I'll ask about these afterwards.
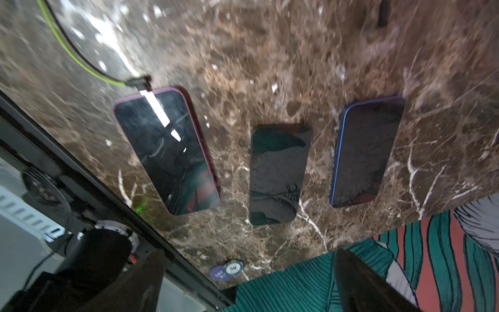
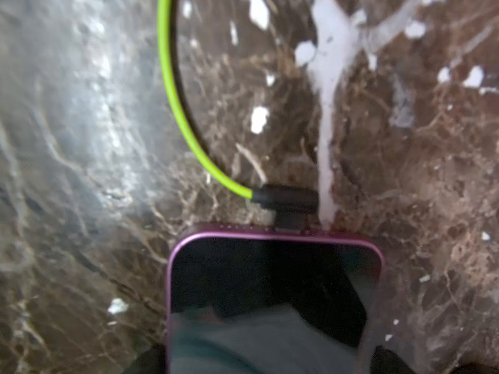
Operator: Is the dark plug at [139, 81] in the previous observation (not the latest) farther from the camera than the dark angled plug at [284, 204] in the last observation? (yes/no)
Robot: yes
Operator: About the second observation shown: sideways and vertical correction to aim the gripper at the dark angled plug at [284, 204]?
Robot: 0.6 cm right and 5.6 cm up
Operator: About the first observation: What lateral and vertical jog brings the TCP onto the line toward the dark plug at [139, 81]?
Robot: 10.0 cm left and 7.7 cm up
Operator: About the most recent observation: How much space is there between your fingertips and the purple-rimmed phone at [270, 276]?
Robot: 3.5 cm
